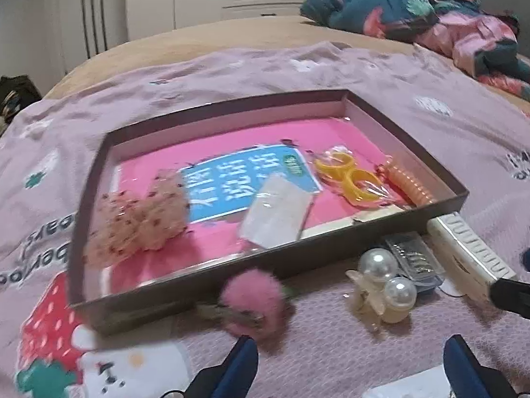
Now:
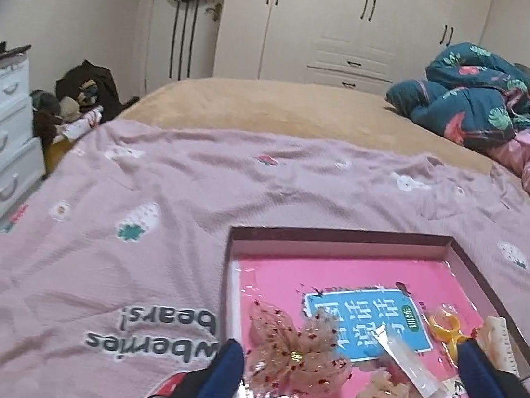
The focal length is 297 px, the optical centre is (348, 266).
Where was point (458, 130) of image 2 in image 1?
[377, 25]
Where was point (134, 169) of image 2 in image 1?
[42, 133]
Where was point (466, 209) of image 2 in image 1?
[375, 76]
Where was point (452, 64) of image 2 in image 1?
out of view
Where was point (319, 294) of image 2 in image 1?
[192, 166]
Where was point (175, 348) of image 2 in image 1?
[58, 254]
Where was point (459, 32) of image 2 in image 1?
out of view
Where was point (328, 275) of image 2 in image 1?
[204, 149]
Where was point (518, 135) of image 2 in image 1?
[442, 18]
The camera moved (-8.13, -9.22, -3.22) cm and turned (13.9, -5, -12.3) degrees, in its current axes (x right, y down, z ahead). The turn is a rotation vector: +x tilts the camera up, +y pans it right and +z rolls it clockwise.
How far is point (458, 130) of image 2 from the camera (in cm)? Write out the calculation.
In image 1: (377, 25)
Lens distortion: too large to triangulate
Depth by eye ≈ 107.6 cm
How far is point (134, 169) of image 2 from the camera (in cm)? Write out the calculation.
In image 1: (42, 133)
Lens distortion: too large to triangulate
Depth by eye ≈ 38.6 cm
